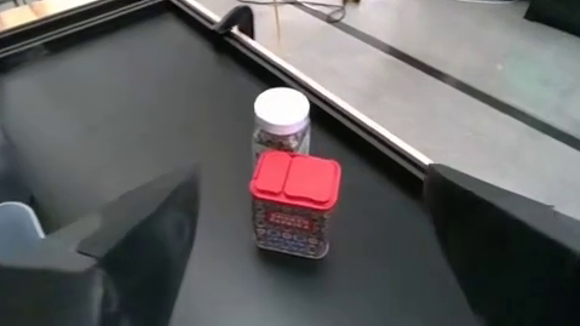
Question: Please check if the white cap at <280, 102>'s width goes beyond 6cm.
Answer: No.

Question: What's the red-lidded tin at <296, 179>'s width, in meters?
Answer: 0.06m.

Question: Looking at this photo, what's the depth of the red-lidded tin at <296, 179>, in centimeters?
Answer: 31cm.

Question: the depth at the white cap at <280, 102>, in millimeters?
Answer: 328mm.

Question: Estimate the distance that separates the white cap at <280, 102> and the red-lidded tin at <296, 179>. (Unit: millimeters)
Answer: 65mm.

